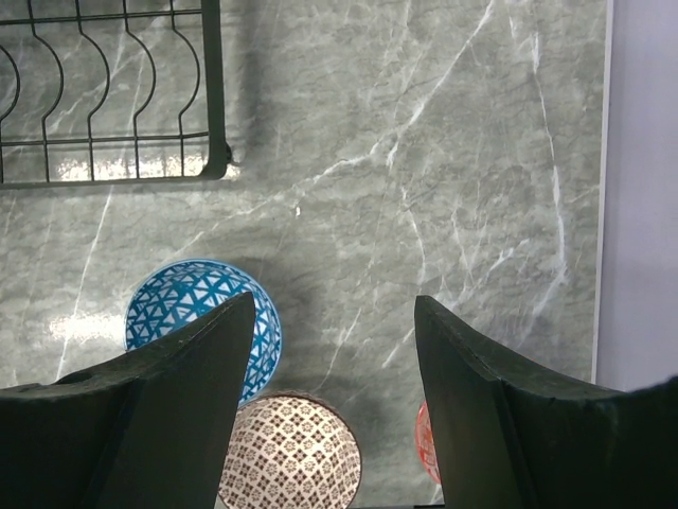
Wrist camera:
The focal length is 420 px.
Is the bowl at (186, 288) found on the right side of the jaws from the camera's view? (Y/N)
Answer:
N
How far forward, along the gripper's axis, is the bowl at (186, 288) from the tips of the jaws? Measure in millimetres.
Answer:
114 mm
